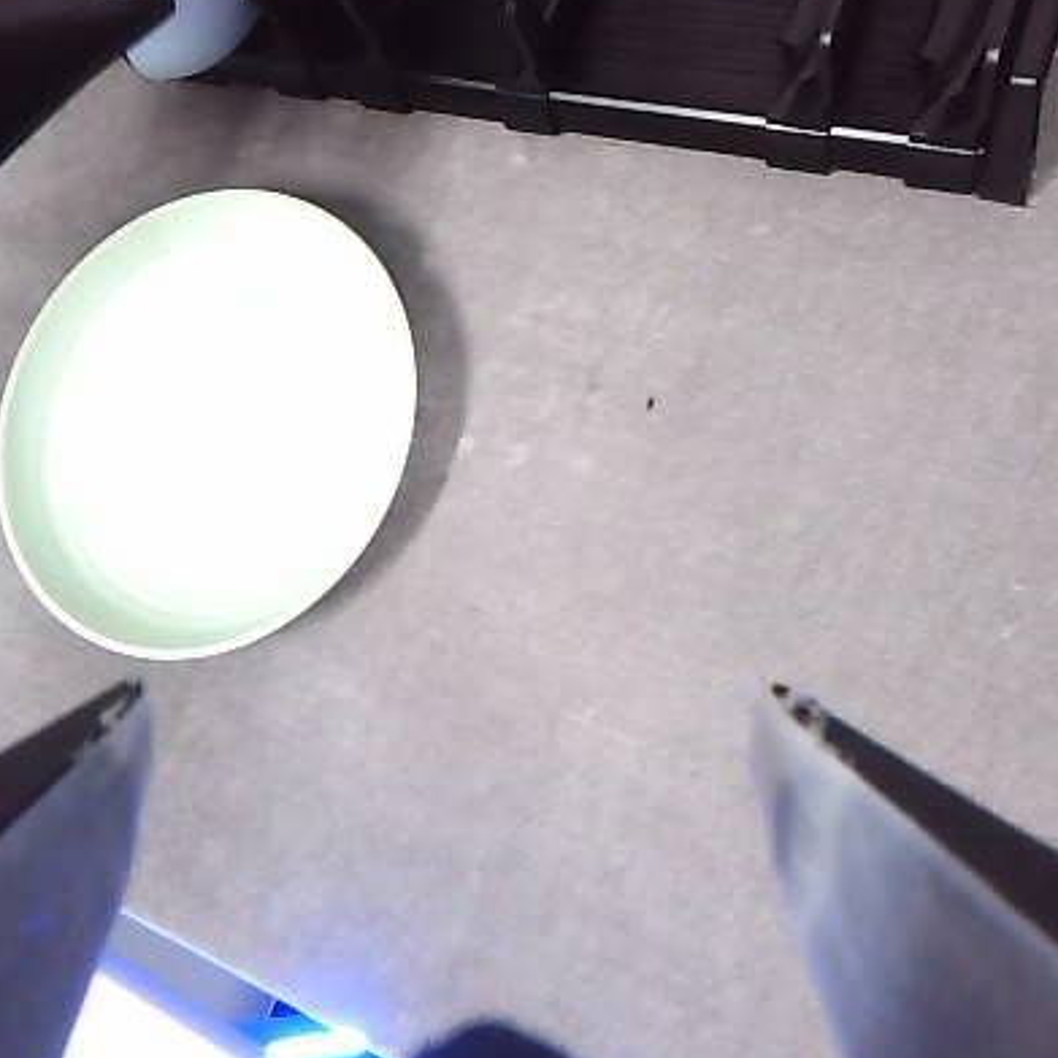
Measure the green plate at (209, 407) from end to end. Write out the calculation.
Real size ~ 19.9 cm
Edge pixels: (97, 643), (314, 210)
Size in pixels = sqrt((314 - 97)**2 + (643 - 210)**2) = 484 px
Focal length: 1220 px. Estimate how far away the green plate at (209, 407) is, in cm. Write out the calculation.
Distance = focal length * real size / size in pixels = 1220 * 19.9 / 484 = 50.2 cm
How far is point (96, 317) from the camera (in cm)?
54.4
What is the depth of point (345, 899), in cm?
45.6
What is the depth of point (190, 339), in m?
0.54
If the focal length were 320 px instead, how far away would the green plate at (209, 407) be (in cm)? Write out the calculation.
Distance = focal length * real size / size in pixels = 320 * 19.9 / 484 = 13.2 cm
